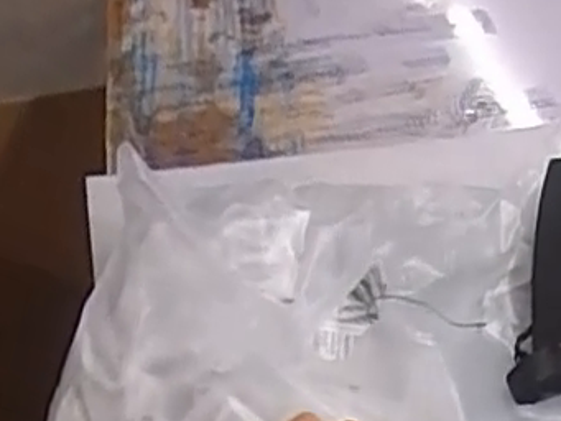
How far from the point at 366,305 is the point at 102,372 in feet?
0.556

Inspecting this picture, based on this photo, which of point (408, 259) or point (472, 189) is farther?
point (472, 189)

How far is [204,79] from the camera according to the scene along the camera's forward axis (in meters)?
1.013

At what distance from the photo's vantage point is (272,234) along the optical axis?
66.5 centimetres

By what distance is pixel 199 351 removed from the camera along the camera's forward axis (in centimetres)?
56.2

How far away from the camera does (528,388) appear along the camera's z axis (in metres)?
0.549

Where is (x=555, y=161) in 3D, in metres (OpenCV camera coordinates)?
(0.192, -0.034, 0.690)

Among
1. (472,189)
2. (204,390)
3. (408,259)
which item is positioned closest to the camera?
(204,390)

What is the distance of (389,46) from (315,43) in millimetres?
77

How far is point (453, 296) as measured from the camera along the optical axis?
0.608 meters

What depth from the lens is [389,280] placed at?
0.610 metres

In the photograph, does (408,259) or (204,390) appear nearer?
(204,390)

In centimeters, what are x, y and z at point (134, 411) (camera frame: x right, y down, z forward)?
(-7.5, 10.6, 54.7)

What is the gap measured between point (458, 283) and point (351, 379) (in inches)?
4.35

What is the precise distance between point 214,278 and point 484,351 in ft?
0.539

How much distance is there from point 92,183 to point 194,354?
329mm

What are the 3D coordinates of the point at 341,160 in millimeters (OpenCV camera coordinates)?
(52, -42, 853)

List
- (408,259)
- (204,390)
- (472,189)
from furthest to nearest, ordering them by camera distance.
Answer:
(472,189)
(408,259)
(204,390)

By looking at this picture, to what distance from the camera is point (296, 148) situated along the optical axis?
2.896 feet

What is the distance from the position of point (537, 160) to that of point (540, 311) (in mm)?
146

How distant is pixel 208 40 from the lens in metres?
1.067

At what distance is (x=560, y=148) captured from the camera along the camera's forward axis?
697mm
